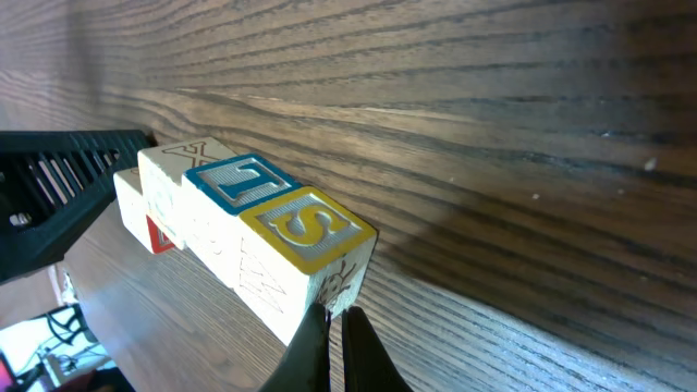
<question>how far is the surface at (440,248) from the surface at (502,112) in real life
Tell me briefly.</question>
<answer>I'd say 3.8 centimetres.</answer>
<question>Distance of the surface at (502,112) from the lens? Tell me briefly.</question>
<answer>The surface at (502,112) sits about 7.4 centimetres away.</answer>
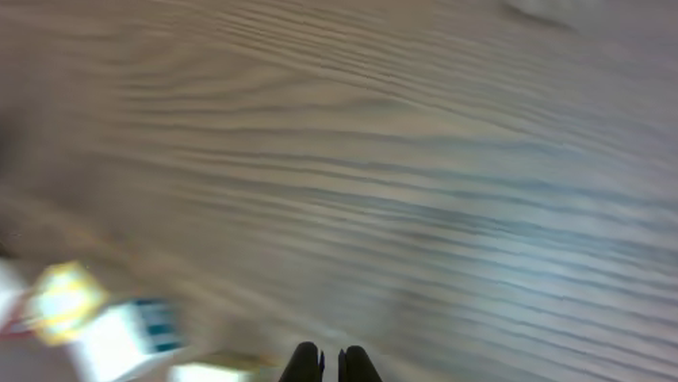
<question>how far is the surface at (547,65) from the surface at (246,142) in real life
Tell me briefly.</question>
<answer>I'd say 15.8 centimetres.</answer>
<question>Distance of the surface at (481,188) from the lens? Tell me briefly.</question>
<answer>The surface at (481,188) sits about 20.8 centimetres away.</answer>
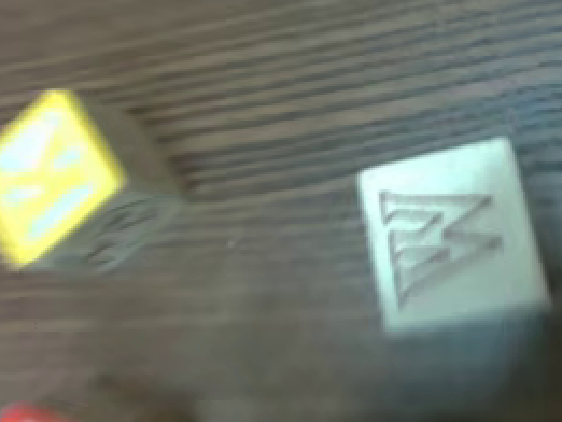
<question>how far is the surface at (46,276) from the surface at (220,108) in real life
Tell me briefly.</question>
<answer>I'd say 6.4 centimetres.</answer>
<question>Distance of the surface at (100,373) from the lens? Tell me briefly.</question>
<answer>The surface at (100,373) sits about 18.0 centimetres away.</answer>
